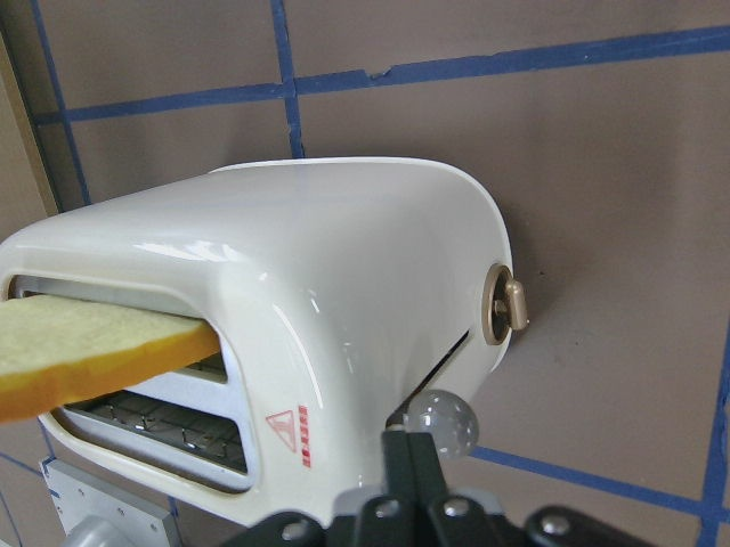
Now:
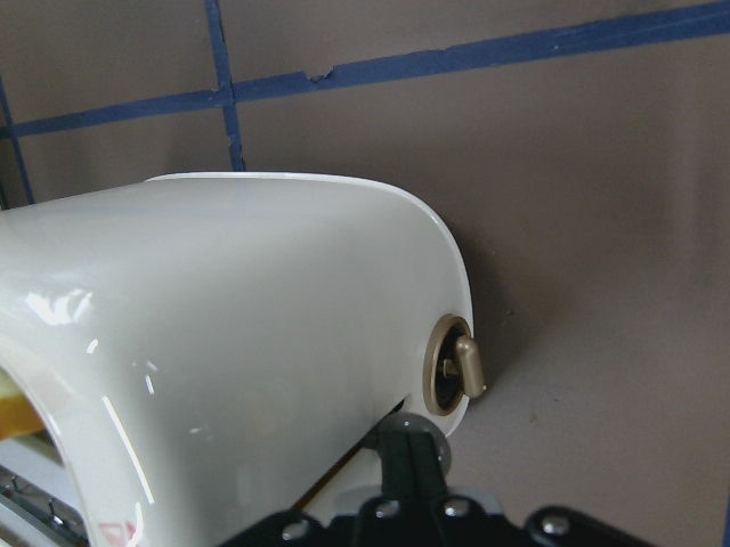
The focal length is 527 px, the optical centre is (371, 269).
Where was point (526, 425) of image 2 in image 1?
[551, 364]
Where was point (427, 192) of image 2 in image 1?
[472, 173]
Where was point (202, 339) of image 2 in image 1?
[348, 287]
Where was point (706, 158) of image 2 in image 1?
[703, 147]
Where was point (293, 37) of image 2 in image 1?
[355, 40]
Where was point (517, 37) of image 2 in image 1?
[554, 47]
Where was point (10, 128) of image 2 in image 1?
[62, 113]
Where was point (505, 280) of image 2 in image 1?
[538, 246]
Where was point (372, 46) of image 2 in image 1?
[427, 50]
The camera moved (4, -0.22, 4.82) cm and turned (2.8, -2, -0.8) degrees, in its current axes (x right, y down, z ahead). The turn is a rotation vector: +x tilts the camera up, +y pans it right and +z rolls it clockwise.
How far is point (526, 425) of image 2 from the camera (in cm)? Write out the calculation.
In image 1: (551, 364)
Lens distortion: small
Without the rotation = (551, 364) rotated by (-2.8, 2, 0.8) degrees = (572, 395)
Shift in x = 572 - 526 = 46 px
Pixels from centre = 572 - 371 = 201 px
Depth = (focal length · move right - pixels from centre · move ahead) / shift = (527 · 4 - 201 · 4.82) / 46 = (2108 - 968.82) / 46 = 1139.18 / 46 = 24.8 cm
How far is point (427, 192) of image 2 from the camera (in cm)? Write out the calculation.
In image 1: (472, 173)
Lens distortion: small
Without the rotation = (472, 173) rotated by (-2.8, 2, 0.8) degrees = (492, 200)
Shift in x = 492 - 427 = 65 px
Pixels from centre = 492 - 371 = 121 px
Depth = (focal length · move right - pixels from centre · move ahead) / shift = (527 · 4 - 121 · 4.82) / 65 = (2108 - 583.22) / 65 = 1524.78 / 65 = 23.5 cm
